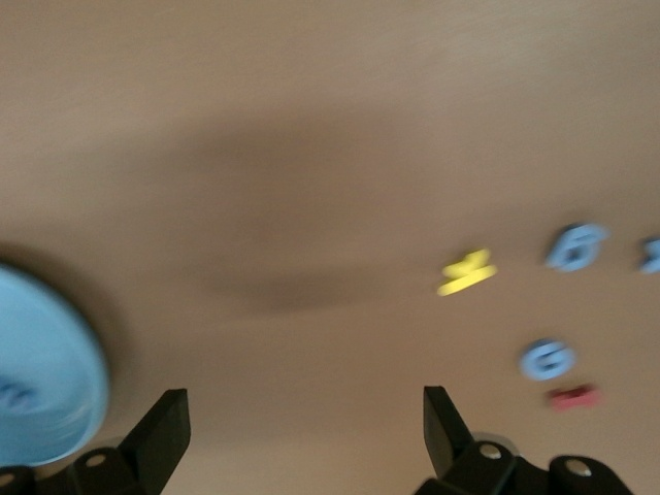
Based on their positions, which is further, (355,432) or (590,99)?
(355,432)

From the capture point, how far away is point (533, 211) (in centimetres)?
26.6

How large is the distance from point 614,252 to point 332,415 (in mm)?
248

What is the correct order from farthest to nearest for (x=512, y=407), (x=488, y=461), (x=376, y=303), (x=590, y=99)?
(x=512, y=407), (x=376, y=303), (x=590, y=99), (x=488, y=461)

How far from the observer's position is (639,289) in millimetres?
282

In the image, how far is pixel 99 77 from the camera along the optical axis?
0.823 ft

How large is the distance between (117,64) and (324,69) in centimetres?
13.0

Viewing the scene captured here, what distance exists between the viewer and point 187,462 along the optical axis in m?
0.37

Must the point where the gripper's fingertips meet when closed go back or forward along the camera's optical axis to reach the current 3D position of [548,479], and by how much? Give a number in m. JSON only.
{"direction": "back", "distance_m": 0.066}

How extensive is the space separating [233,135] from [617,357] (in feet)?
1.07

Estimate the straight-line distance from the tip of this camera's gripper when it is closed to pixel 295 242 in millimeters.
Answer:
137

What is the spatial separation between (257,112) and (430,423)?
0.669 feet

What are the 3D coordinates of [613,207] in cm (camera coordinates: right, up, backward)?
(18.6, 2.7, -26.2)

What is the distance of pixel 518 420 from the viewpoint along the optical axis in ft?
1.08

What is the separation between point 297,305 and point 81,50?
21.8 centimetres

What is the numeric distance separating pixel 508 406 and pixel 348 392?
133 millimetres

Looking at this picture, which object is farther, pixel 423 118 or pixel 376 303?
pixel 376 303

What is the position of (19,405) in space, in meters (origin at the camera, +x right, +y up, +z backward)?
(-0.272, -0.136, -0.343)

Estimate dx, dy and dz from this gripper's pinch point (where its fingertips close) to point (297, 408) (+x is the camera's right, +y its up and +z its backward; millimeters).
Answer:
(-19, -76, -175)

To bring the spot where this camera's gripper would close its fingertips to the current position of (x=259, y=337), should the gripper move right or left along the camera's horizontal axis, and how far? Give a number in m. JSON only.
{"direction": "left", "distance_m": 0.047}

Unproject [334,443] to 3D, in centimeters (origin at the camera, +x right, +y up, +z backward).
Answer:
(0.2, -17.2, -35.1)

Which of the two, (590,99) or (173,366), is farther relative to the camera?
(173,366)

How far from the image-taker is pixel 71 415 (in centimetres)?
34.1

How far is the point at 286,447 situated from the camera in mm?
356

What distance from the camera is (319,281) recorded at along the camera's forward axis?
294 millimetres

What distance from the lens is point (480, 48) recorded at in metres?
0.23

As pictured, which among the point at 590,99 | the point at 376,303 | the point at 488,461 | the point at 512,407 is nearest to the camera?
the point at 488,461
